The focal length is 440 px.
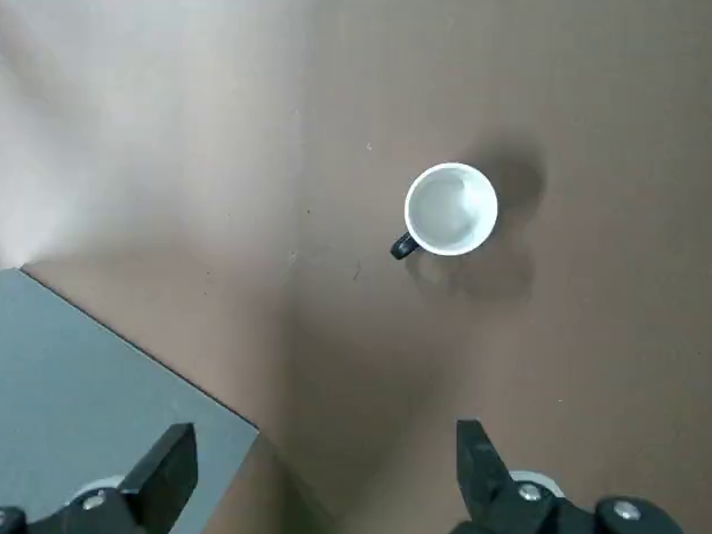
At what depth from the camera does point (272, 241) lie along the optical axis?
563mm

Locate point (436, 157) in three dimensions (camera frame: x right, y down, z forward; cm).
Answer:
(9.6, -13.2, 53.3)

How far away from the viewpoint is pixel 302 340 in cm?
57.6

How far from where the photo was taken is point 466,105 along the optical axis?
523 millimetres

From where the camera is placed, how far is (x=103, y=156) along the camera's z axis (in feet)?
1.860

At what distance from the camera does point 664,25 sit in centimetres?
49.5

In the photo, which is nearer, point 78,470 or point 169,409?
point 78,470

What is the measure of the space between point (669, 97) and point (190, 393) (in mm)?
680

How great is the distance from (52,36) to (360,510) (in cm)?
73.4

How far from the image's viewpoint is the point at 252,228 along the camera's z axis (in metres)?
0.563

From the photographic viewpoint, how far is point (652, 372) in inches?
21.47

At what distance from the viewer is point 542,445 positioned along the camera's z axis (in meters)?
0.567

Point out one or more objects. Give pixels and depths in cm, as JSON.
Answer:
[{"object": "mug", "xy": [452, 210], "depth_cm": 53.9}]

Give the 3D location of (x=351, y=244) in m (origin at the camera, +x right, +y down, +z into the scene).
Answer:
(-0.006, -0.029, 0.555)

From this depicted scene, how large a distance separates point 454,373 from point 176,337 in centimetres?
36.9

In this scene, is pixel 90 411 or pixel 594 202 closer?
pixel 90 411

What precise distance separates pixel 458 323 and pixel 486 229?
138mm

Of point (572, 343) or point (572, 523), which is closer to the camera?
point (572, 523)
